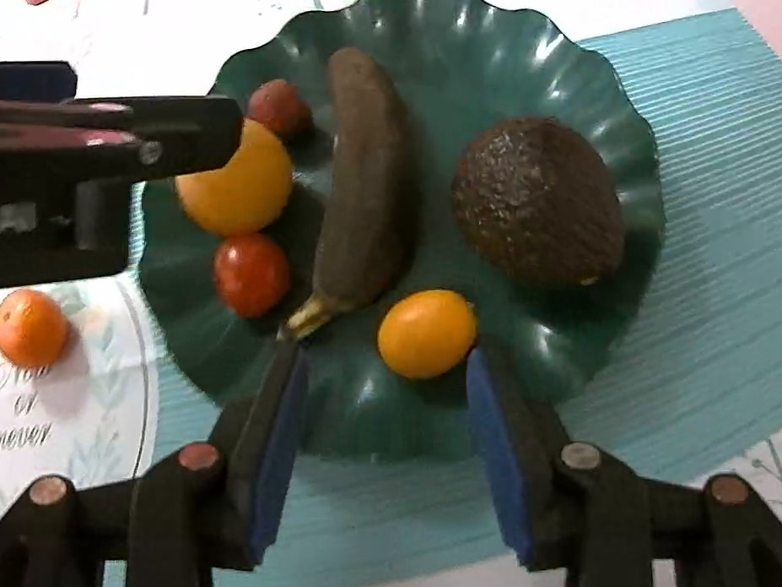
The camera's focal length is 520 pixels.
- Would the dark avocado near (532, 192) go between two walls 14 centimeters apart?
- yes
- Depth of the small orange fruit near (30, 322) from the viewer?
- 21 centimeters
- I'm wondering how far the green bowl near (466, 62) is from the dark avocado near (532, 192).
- 12 centimeters
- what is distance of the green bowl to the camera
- 26 centimeters
